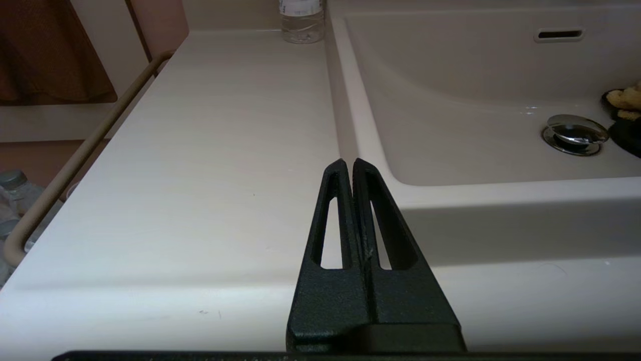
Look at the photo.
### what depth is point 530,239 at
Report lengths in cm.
17.4 centimeters

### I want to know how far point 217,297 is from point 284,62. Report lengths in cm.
34.3 centimeters

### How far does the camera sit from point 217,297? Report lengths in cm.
18.9 centimeters

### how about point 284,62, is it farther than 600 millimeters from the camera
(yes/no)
No

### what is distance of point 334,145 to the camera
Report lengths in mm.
303 millimeters

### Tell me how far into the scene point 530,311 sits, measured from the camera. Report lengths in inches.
6.9 inches

